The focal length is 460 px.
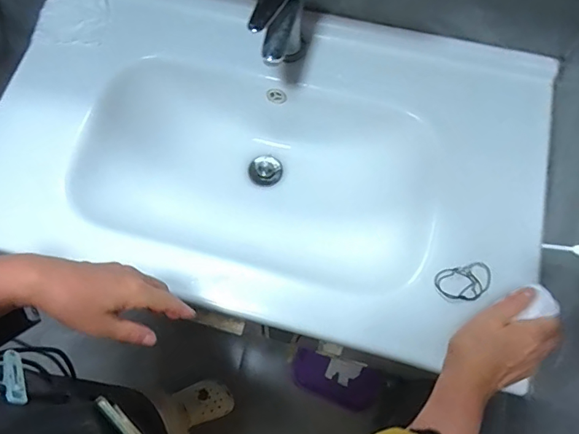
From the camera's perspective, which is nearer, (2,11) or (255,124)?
(255,124)

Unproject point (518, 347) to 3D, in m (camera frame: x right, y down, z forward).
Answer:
(0.211, 0.120, 0.435)

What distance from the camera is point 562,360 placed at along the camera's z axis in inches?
19.95

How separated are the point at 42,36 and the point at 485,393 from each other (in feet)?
2.468

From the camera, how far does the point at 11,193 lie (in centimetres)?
64.9

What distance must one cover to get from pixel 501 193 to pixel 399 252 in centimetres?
16.3

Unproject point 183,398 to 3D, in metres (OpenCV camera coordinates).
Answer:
(-0.277, 0.475, 1.190)

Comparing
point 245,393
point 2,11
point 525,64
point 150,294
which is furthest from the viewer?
point 245,393

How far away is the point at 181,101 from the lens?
717 millimetres

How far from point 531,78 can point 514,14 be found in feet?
0.322

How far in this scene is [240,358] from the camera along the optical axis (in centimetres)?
129.1

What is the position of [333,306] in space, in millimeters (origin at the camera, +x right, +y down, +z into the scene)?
(55, 112, 577)

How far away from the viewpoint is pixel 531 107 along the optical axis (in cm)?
65.9

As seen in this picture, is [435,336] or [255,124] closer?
[435,336]

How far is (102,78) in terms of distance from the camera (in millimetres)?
680

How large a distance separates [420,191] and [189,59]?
0.414 meters

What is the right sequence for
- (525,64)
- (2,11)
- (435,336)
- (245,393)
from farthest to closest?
(245,393)
(2,11)
(525,64)
(435,336)

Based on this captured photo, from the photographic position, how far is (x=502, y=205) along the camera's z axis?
0.645 m

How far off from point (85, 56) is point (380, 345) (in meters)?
0.596

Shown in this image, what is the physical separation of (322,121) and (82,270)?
18.10 inches

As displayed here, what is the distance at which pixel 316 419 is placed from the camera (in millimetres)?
1180

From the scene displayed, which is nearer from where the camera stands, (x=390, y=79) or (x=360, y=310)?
(x=360, y=310)

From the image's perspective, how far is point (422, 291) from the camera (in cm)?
58.0
